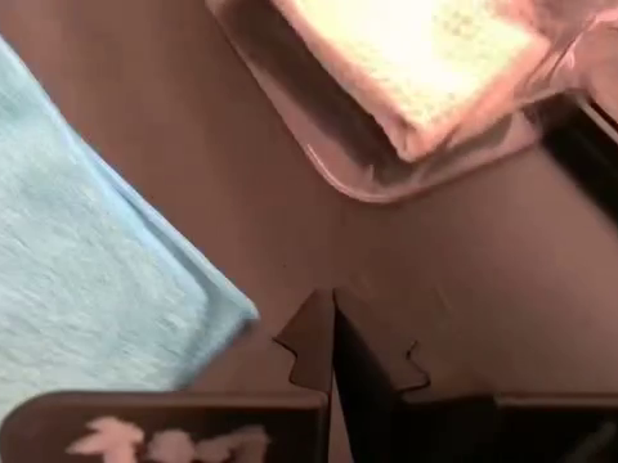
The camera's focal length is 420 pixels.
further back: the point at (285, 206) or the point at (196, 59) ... the point at (196, 59)
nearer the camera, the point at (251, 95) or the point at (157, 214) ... the point at (157, 214)
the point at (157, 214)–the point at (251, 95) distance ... 8.1 centimeters
